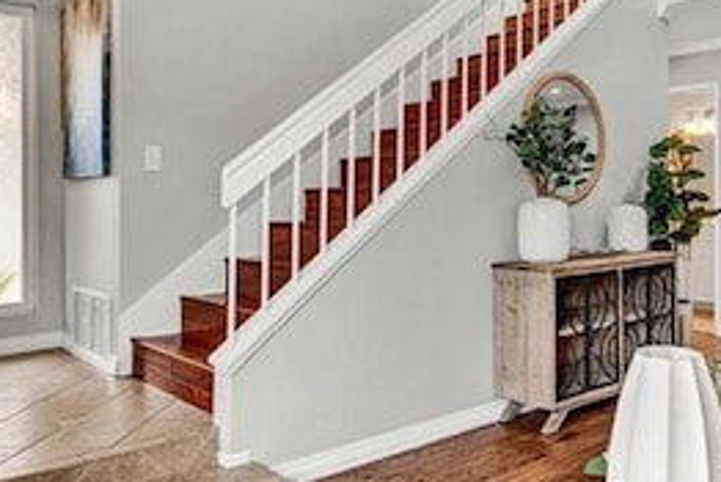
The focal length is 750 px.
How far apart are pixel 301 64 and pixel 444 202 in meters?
1.44

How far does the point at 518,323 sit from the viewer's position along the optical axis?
359 centimetres

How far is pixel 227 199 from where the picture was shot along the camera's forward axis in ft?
9.53

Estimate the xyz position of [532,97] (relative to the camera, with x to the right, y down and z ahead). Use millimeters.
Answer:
(888, -739, 3692)

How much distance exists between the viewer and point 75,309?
4.38 m

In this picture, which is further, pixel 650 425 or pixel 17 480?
pixel 17 480

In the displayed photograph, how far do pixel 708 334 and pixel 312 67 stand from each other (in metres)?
3.82

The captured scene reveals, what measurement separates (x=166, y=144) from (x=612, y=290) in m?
2.41

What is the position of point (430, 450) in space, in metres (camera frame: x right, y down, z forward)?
(0.33, 0.90, 3.40)

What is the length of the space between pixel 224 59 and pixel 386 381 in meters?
1.95

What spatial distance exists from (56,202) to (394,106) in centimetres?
206

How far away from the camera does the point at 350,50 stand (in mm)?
4531

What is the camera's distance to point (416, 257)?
3.36m

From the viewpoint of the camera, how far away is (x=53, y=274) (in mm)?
4532

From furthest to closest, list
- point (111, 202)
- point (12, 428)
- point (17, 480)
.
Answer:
point (111, 202) > point (12, 428) > point (17, 480)

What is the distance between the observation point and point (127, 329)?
152 inches

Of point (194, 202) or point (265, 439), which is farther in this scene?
point (194, 202)

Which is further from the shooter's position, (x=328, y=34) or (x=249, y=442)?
(x=328, y=34)

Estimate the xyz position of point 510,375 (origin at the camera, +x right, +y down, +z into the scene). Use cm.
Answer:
(74, 63, 364)

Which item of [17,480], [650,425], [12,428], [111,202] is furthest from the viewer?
[111,202]

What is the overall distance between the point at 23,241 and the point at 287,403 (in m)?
2.22

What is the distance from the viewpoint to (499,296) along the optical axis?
3.65 meters

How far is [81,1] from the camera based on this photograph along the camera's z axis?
13.4 feet
